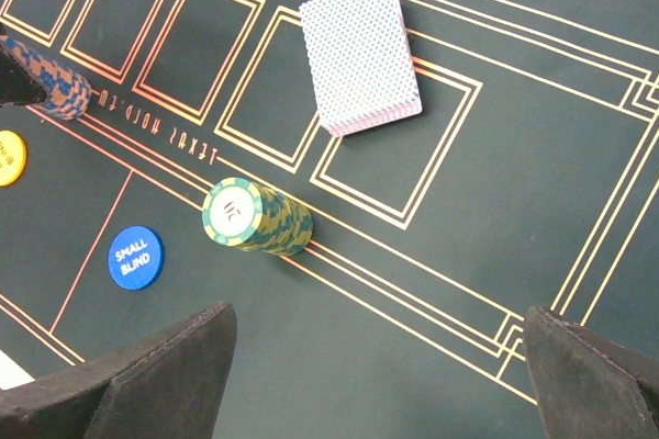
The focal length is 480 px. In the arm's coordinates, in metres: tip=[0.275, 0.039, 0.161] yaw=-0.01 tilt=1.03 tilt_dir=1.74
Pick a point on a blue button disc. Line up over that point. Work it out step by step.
Blue button disc: pixel (136, 251)
Going straight down, the gripper lands at: (449, 320)
Gap right in the image ≈ -0.238 m
Gap up in the image ≈ 0.051 m
Image right, in the arm's axes = (cos(yaw), sin(yaw)) = (cos(-0.01), sin(-0.01)) = (1.000, -0.010)
Image up, in the arm's axes = (-sin(yaw), cos(yaw)) = (0.010, 1.000)
Move = gap right × image right + gap up × image up = -0.238 × (1.000, -0.010) + 0.051 × (0.010, 1.000) = (-0.237, 0.053) m
New position = tip + move = (0.275, 0.039) + (-0.237, 0.053) = (0.038, 0.092) m
Distance to move = √((-0.237)² + 0.053²) = 0.243 m
Lined up already (within 0.02 m)? 0.243 ≥ 0.02, so no
